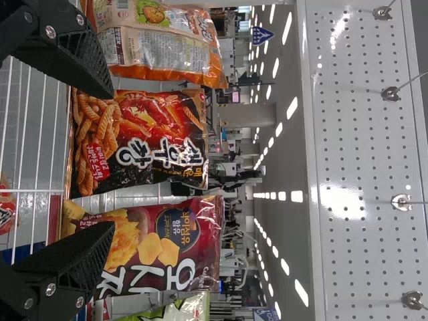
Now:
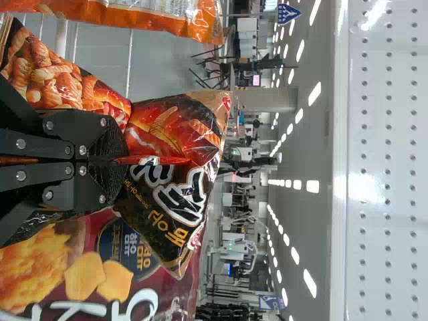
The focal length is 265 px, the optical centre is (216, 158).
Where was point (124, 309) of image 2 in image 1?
[174, 272]
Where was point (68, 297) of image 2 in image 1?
[141, 263]
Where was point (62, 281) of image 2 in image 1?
[136, 252]
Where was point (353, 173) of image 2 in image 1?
[320, 171]
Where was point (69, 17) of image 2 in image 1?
[123, 76]
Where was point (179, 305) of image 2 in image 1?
[208, 273]
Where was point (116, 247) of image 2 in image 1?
[167, 229]
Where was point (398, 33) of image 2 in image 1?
[341, 78]
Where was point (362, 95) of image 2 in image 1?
[322, 119]
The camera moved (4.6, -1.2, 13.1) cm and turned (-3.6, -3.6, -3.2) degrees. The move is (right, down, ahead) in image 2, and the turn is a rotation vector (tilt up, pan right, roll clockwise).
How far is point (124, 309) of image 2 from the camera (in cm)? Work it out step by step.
Match in image 1: (174, 272)
Lens distortion: small
Without the rotation = (174, 272) rotated by (3.6, 3.6, 3.2) degrees = (186, 250)
Parallax in x = 186 - 124 = 62 px
Pixels from centre = 186 - 216 = -30 px
Depth = (focal length · move right - pixels from centre · move ahead) / parallax = (265 · 4.6 - (-30) · 13.1) / 62 = (1219 - (-393)) / 62 = 1612 / 62 = 26.0 cm
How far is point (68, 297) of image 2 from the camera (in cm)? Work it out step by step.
Match in image 1: (141, 263)
Lens distortion: small
Without the rotation = (141, 263) rotated by (3.6, 3.6, 3.2) degrees = (155, 239)
Parallax in x = 155 - 68 = 87 px
Pixels from centre = 155 - 216 = -61 px
Depth = (focal length · move right - pixels from centre · move ahead) / parallax = (265 · 4.6 - (-61) · 13.1) / 87 = (1219 - (-799.1)) / 87 = 2018.1 / 87 = 23.2 cm
